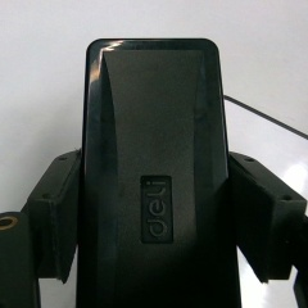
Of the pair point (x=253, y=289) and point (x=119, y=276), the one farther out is point (x=253, y=289).
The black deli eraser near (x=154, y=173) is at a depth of 82 mm.
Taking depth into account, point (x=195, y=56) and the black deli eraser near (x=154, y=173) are 41 mm apart.
